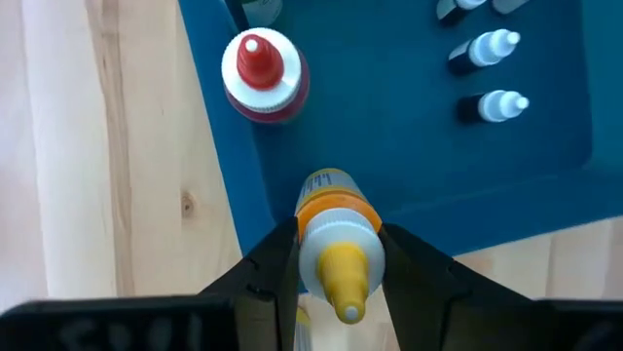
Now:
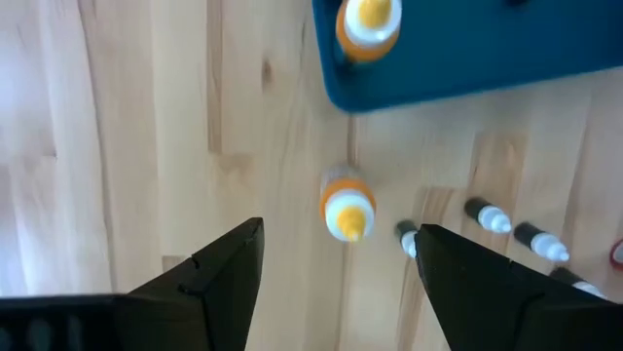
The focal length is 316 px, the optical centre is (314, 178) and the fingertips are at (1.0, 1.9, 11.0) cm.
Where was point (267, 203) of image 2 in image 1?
out of view
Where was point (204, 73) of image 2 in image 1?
[109, 211]
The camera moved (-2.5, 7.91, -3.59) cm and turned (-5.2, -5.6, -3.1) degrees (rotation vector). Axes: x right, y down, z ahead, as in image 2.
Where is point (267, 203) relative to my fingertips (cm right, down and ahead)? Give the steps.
Match in image 1: out of view, so can't triangulate
Depth: about 27.2 cm
Right of the camera = (x - centre x) * depth / focal length = (267 - 314) * 27.2 / 316 = -4.0 cm
Down from the camera = (y - centre y) * depth / focal length = (203 - 178) * 27.2 / 316 = 2.2 cm
Offset = (right, down, depth) - fingertips = (-4.0, 2.2, 27.2) - (1.0, 1.9, 11.0) = (-5.0, 0.3, 16.2) cm
Would the fingertips close on that exact spot? no
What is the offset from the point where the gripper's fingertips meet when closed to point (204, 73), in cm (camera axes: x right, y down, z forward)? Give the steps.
Match in image 1: (109, 211)
Lens distortion: small
Corrected for the turn = (109, 211) rotated by (5.2, 5.6, 3.1) degrees = (150, 172)
Shift in y = 172 - 73 = 99 px
Pixels from centre = 172 - 178 = -6 px
Depth = (focal length * move down - pixels from centre * move ahead) / shift = (316 * 7.91 - (-6) * (-3.59)) / 99 = (2499.56 - 21.54) / 99 = 2478.02 / 99 = 25.0 cm
Right of the camera = (x - centre x) * depth / focal length = (204 - 314) * 25.0 / 316 = -8.7 cm
Down from the camera = (y - centre y) * depth / focal length = (73 - 178) * 25.0 / 316 = -8.3 cm
Offset = (right, down, depth) - fingertips = (-8.7, -8.3, 25.0) - (1.0, 1.9, 11.0) = (-9.7, -10.2, 14.0) cm
Would the fingertips close on that exact spot? no
